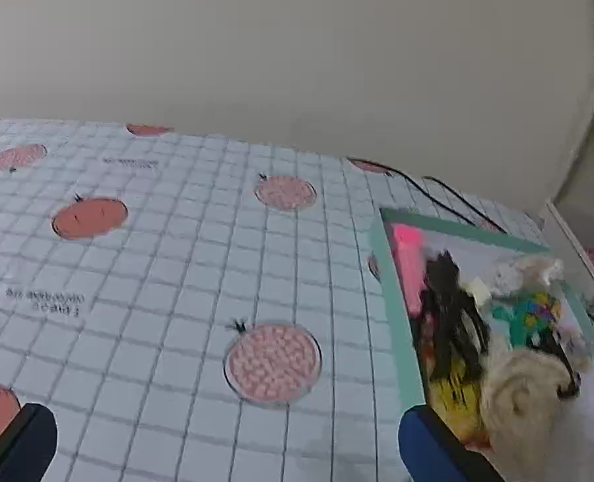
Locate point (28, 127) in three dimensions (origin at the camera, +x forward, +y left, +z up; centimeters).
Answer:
(45.6, 36.0, 17.2)

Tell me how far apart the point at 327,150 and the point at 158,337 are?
0.426 metres

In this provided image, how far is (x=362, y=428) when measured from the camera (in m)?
0.234

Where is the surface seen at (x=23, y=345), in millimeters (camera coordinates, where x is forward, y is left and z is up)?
(218, 180, -66)

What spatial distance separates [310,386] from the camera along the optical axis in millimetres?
251

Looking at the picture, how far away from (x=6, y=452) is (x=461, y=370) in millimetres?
259

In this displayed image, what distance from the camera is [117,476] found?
174 mm

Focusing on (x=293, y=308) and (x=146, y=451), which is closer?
(x=146, y=451)

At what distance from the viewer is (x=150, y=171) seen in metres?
0.410

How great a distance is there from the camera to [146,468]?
0.598ft

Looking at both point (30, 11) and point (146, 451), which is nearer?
point (146, 451)

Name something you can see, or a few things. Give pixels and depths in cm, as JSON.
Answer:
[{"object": "grid-patterned bench", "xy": [109, 314], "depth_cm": 25.7}]

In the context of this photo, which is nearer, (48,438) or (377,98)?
(48,438)

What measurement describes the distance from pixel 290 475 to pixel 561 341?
0.278 metres

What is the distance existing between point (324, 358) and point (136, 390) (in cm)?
12.7

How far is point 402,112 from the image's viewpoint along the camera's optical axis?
0.561 m

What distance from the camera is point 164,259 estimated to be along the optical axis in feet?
1.025

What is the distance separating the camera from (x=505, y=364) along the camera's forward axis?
0.228m
